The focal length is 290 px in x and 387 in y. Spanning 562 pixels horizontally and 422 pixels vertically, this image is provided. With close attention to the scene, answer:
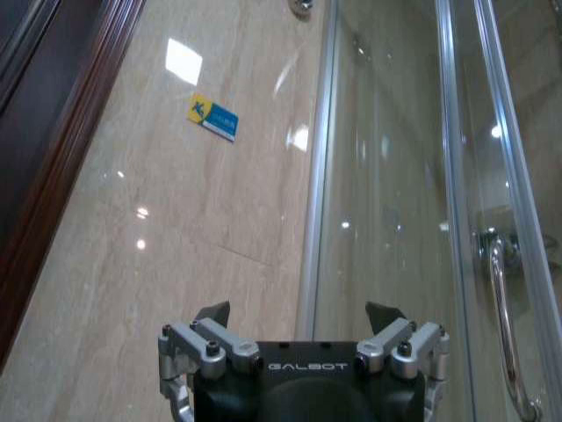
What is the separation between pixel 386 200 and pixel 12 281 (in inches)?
27.45

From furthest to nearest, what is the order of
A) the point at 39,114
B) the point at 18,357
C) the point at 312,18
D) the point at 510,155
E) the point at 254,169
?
the point at 312,18 > the point at 254,169 > the point at 39,114 > the point at 18,357 > the point at 510,155

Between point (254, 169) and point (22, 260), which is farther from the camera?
point (254, 169)

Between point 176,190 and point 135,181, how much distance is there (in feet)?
0.266

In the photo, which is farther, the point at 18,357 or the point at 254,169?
the point at 254,169

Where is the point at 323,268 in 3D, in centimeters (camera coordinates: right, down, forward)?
(9.3, 10.2, 71.0)

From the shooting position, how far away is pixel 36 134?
0.531 metres

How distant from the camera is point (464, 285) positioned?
407 millimetres

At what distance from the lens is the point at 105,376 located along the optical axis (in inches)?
19.60

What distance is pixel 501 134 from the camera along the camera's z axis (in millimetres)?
411

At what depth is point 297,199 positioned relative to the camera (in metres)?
0.775

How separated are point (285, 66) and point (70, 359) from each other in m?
0.742

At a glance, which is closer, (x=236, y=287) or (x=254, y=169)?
(x=236, y=287)

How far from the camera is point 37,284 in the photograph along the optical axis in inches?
19.05

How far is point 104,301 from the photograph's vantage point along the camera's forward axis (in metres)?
0.523

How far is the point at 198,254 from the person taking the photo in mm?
620

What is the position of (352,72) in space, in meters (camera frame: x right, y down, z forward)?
(0.208, -0.332, 0.895)

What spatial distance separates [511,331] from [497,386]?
5.2cm

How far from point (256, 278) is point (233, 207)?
0.452 ft

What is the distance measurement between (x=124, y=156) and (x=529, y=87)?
135.2 centimetres

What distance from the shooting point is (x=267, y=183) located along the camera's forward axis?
2.436 feet

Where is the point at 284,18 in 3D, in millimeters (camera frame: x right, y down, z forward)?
(-5, -464, 906)

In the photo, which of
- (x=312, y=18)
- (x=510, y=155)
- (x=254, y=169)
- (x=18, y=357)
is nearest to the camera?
(x=510, y=155)
